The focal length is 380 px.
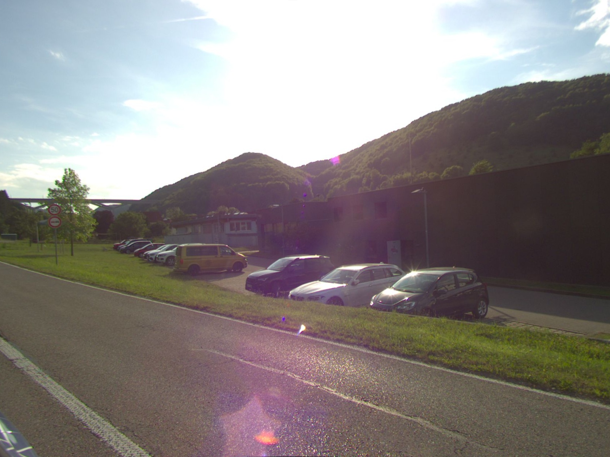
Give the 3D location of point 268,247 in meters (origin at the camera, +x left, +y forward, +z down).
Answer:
(3.71, 38.27, 1.88)

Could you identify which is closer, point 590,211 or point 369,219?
point 590,211

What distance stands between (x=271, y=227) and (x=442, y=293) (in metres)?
34.2

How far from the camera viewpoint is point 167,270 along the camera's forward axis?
28.2 metres

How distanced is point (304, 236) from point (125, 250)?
28.8 metres

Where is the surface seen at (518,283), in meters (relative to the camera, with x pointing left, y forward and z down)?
(-9.97, 18.09, 2.51)

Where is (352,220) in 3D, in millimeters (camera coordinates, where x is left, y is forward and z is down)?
(-3818, 30826, -616)

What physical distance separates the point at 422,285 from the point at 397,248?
14.5m

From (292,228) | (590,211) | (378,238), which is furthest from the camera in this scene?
(292,228)

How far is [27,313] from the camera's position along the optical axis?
23.3 ft

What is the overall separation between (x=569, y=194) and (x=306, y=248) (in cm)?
1984

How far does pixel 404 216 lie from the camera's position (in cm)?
2611

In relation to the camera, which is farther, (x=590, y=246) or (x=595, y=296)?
(x=590, y=246)

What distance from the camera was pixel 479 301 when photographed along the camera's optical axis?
1127 centimetres

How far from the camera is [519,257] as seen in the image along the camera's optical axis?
1982cm

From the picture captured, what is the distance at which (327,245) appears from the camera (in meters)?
33.7

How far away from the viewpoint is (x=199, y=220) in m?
69.4

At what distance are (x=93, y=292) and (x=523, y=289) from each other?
16615 millimetres

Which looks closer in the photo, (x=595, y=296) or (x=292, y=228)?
(x=595, y=296)

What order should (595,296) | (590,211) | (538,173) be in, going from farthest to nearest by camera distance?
1. (538,173)
2. (590,211)
3. (595,296)

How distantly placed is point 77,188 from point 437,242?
31883 millimetres

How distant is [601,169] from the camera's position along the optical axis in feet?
55.1

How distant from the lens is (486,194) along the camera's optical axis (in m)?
21.2
